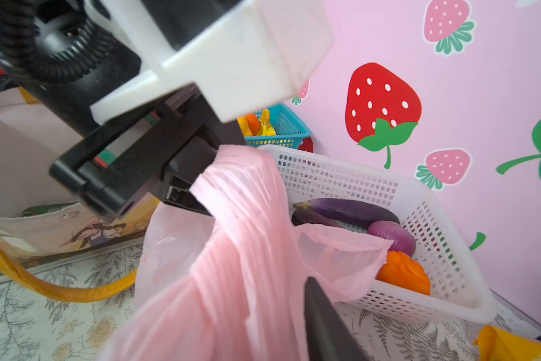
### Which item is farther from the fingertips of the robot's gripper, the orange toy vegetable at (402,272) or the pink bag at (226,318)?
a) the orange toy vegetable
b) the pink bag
a

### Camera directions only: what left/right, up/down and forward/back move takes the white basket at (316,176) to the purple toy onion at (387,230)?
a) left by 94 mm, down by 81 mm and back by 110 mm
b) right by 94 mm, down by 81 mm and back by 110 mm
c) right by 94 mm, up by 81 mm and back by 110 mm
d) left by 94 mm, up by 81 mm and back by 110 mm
b

